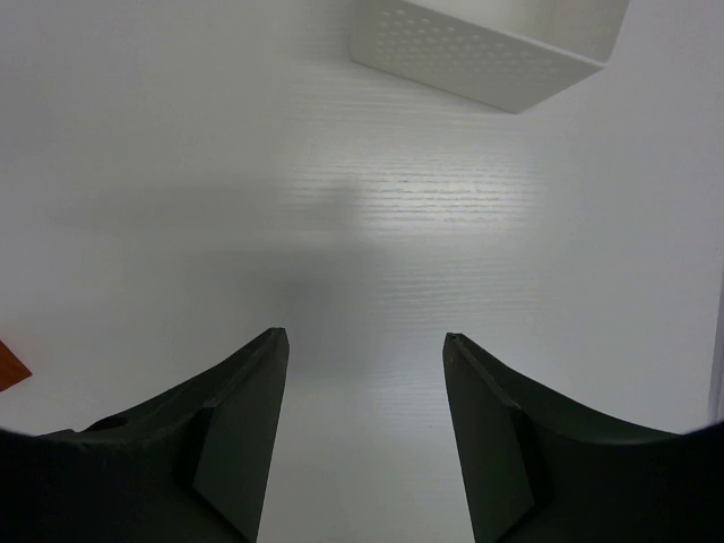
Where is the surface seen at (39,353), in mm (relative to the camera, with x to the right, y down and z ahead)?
(-223, 52, 297)

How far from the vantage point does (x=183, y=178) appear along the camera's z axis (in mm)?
285

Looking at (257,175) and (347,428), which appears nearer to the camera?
(257,175)

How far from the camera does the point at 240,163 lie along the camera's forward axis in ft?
0.94

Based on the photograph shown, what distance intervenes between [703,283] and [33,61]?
470 mm

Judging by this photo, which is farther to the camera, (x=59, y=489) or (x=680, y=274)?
(x=680, y=274)

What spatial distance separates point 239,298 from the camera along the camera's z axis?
30.0cm

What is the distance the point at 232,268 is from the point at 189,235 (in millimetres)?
35

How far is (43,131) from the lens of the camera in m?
0.28

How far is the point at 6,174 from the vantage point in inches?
10.94

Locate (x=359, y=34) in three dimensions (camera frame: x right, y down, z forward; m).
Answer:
(-0.006, -0.130, 0.238)

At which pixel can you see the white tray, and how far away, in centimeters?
(487, 51), 21.2 centimeters

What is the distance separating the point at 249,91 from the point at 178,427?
0.26 meters

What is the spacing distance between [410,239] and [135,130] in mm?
189

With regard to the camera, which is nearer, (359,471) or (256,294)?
(256,294)

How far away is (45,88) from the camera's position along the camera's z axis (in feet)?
0.89

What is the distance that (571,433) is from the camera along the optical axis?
0.06 m

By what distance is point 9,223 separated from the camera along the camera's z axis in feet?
0.93
